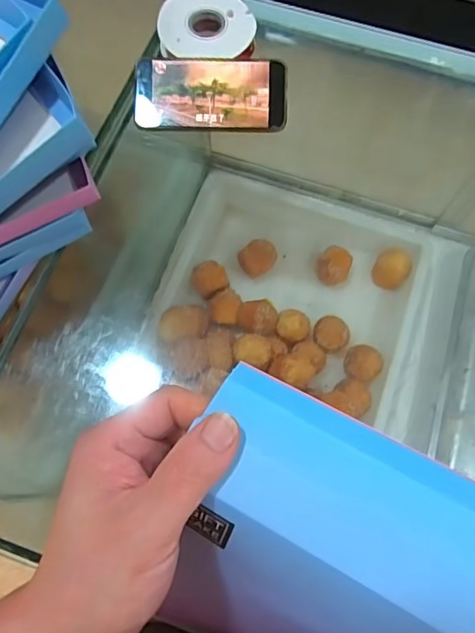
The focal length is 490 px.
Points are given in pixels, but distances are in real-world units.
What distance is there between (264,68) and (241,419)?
43.2 cm

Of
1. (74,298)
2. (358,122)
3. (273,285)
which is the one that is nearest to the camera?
(74,298)

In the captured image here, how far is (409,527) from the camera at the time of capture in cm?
20.1

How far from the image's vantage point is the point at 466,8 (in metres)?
1.441

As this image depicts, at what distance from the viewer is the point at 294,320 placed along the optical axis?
76.3 centimetres

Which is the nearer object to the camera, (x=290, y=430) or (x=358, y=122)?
(x=290, y=430)

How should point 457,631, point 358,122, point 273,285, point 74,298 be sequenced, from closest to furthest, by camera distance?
1. point 457,631
2. point 74,298
3. point 273,285
4. point 358,122

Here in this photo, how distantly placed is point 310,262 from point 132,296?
306 mm

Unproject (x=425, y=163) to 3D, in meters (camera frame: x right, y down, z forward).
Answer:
(0.615, -0.501, 1.604)

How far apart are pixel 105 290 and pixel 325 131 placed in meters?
1.245

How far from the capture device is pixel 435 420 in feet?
2.377

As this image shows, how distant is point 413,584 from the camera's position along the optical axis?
197mm

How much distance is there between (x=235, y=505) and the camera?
21.4cm

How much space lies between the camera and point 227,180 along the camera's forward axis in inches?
33.04

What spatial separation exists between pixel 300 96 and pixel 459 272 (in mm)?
1137

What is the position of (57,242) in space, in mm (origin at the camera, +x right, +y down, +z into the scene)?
(-161, -66, 440)

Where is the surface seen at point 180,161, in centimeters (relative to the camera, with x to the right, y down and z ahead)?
(-9.5, -25.7, 81.5)

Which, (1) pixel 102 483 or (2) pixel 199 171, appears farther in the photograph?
(2) pixel 199 171

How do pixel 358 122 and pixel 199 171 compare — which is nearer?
pixel 199 171

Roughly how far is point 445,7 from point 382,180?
52.3cm

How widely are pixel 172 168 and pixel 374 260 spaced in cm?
36.9

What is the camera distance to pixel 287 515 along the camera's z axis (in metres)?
0.212

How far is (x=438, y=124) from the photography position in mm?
1569
